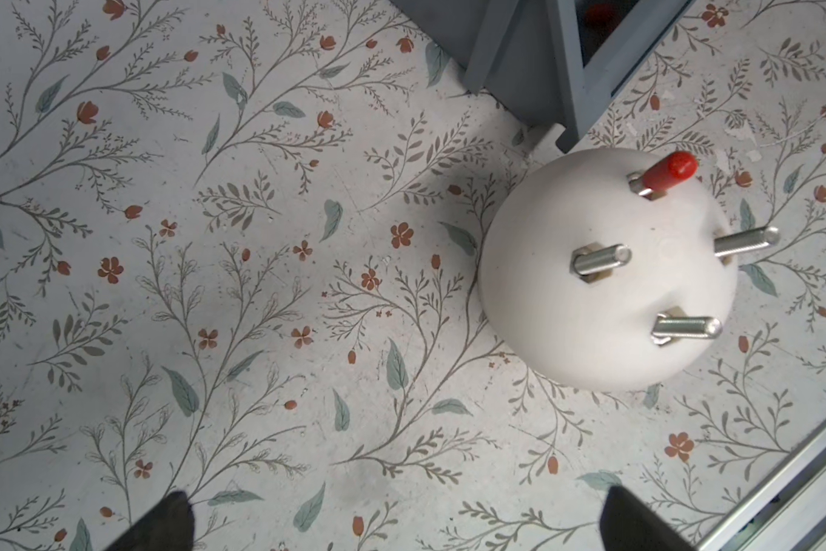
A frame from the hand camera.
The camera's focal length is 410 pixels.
Query: How far in front of the end effector tip, along its axis, is the white dome seen at column 565, row 326?
Result: Estimated 0.090 m.
Query: How far would the fingers have to move in a straight line to touch the red screw protection sleeve seen at column 668, row 171?
Result: Distance is 0.149 m.
Query: The white dome seen at column 565, row 326 is on the left or the right of the end effector?
Result: For the white dome seen at column 565, row 326, it's right.
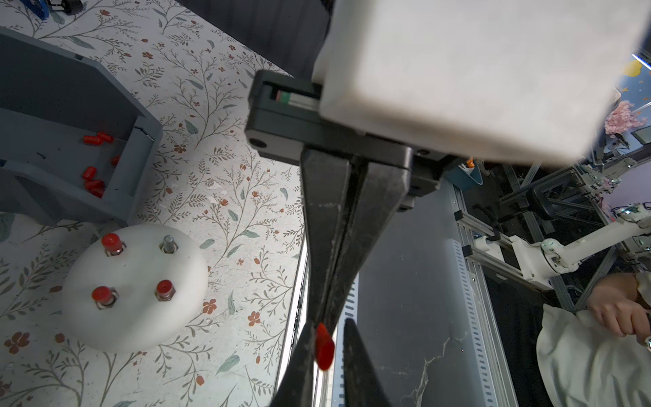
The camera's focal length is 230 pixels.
Query: How far in front of the end effector tip, along its axis, is the bare screw seen at column 168, row 243?
Result: Estimated 0.113 m.
Query: The bare screw seen at column 168, row 243 is on the left or the right of the end effector?
Result: For the bare screw seen at column 168, row 243, it's left.
